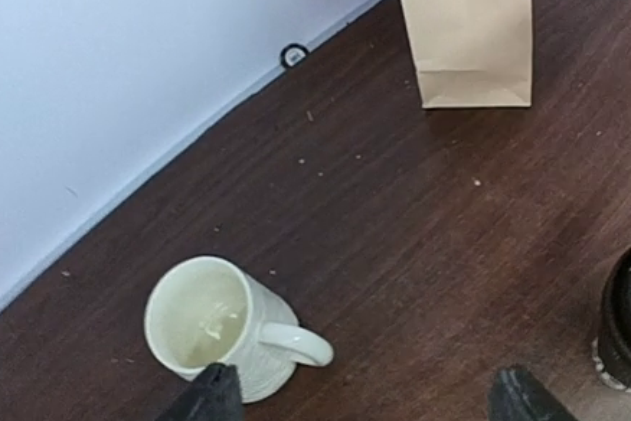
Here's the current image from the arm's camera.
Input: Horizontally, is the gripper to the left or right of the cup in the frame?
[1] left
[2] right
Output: [2]
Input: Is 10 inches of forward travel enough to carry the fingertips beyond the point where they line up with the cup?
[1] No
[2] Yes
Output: [2]
